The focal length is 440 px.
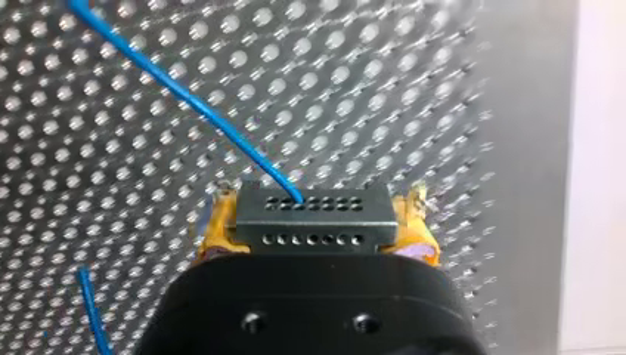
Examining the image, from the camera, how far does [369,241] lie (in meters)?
0.114

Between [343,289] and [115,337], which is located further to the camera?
[115,337]

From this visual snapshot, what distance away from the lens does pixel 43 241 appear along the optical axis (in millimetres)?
346

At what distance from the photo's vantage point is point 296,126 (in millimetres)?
305

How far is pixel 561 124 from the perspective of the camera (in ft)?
0.971

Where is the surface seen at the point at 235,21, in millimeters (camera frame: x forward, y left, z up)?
(272, 48, 102)

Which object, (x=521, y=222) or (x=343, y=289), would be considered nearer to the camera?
(x=343, y=289)

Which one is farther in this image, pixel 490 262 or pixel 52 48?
pixel 490 262

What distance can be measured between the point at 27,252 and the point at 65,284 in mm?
39

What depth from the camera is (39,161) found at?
320 mm

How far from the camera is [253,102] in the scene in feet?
0.963

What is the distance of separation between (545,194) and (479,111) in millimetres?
80

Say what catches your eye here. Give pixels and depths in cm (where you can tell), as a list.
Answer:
- blue cable (183, 92)
- grey connector (313, 215): 11.4 cm

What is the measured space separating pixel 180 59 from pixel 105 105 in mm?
62

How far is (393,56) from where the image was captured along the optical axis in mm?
288

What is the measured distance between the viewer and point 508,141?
11.96 inches

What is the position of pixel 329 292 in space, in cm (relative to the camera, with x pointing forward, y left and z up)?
(8.0, -0.3, -1.8)

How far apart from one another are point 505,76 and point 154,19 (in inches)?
8.75
